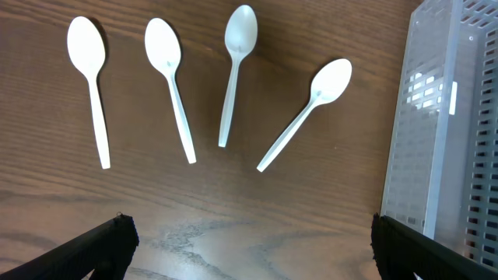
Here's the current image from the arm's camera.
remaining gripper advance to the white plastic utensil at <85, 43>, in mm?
approx. 229 millimetres

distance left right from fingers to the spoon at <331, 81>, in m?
right by 0.097 metres

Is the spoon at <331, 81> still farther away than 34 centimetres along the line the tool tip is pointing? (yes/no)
no

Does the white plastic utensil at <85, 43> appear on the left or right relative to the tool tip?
left

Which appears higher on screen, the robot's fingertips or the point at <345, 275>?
the robot's fingertips

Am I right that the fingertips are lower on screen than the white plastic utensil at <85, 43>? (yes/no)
yes

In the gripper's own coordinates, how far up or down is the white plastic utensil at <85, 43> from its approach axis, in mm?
up by 46 millimetres

